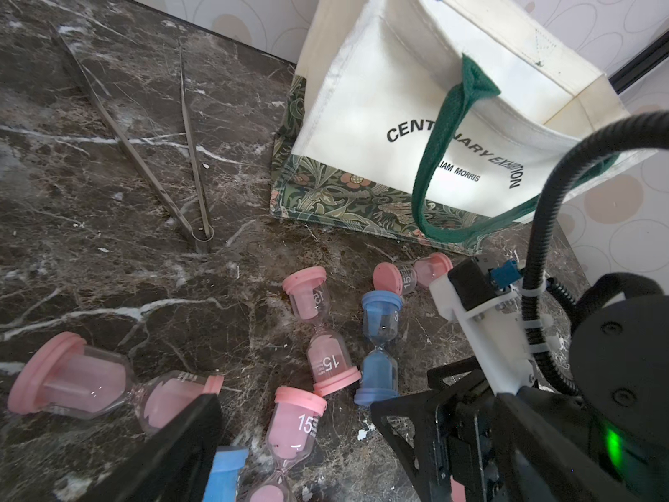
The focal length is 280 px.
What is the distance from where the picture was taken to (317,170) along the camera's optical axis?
0.906ft

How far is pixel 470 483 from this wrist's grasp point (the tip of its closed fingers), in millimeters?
126

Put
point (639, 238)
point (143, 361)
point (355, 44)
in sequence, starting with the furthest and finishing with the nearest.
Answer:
1. point (639, 238)
2. point (143, 361)
3. point (355, 44)

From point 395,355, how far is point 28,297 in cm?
30.8

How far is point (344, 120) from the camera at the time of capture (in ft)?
0.762

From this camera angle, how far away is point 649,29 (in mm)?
501

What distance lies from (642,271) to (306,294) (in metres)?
0.724

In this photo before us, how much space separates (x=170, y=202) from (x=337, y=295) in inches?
7.12

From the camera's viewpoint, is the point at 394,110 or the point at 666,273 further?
the point at 666,273

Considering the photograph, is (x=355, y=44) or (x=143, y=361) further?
(x=143, y=361)

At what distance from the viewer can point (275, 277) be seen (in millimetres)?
291

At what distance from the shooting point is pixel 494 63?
1.051 feet

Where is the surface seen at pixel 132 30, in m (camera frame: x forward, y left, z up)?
(0.349, 0.237, 0.243)

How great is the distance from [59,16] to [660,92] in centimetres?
98.7

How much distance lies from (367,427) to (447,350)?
0.456 ft

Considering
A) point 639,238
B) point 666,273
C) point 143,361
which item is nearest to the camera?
point 143,361

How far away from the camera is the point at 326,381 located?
234mm

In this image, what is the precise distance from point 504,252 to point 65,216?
57.8cm

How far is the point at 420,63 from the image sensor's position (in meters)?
0.186

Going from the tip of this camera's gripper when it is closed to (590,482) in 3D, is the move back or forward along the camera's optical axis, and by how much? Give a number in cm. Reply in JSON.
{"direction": "back", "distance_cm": 3.9}

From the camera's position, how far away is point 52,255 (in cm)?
22.8

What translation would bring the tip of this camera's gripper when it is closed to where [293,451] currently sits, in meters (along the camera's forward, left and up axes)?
(0.111, 0.036, -0.085)

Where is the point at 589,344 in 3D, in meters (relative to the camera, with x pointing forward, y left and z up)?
(0.109, -0.106, -0.036)

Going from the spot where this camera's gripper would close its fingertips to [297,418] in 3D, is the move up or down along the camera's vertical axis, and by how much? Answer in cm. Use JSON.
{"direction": "down", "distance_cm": 6.6}

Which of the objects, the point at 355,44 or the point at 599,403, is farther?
the point at 355,44

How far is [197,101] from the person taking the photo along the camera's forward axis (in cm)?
34.5

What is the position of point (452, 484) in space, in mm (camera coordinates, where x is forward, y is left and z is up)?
(183, -79, -147)
